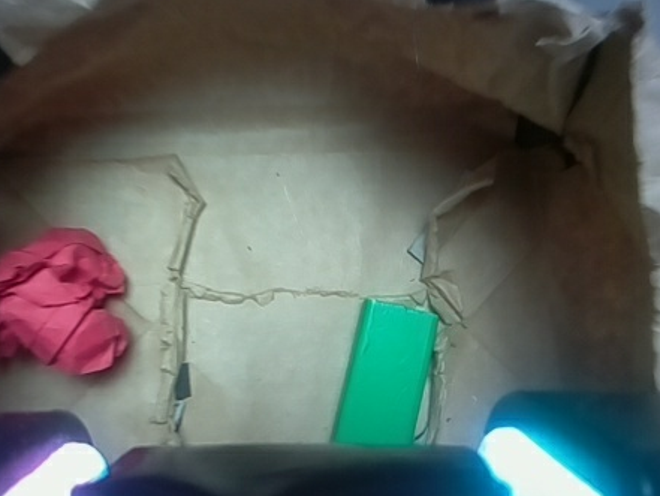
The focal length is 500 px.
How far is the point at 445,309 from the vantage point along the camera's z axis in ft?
0.685

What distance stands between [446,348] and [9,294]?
6.93 inches

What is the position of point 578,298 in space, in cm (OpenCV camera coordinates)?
(10.0, 2.0, 20.7)

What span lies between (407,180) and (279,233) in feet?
0.198

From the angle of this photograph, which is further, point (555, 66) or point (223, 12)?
point (223, 12)

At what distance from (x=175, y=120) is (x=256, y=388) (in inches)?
4.60

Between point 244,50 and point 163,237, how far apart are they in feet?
0.266

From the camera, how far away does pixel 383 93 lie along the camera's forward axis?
215mm

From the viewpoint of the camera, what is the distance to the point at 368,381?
188mm

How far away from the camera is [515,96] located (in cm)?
15.3

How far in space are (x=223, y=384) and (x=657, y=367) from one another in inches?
5.56

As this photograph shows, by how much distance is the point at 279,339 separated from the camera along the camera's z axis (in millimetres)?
197

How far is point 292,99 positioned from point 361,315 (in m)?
0.095

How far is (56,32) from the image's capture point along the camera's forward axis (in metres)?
0.134

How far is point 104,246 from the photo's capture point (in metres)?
0.192

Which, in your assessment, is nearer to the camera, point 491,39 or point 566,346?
point 491,39

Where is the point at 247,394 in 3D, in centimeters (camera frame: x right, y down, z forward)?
(-3.2, 5.8, 19.1)

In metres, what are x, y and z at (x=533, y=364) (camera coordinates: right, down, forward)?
(0.084, 0.048, 0.209)

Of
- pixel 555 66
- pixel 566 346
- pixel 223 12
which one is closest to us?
pixel 555 66

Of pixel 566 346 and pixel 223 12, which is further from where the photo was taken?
pixel 566 346

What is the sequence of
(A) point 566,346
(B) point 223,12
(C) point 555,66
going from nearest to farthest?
(C) point 555,66, (B) point 223,12, (A) point 566,346

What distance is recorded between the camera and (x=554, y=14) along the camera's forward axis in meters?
0.110

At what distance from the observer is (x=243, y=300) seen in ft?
0.650
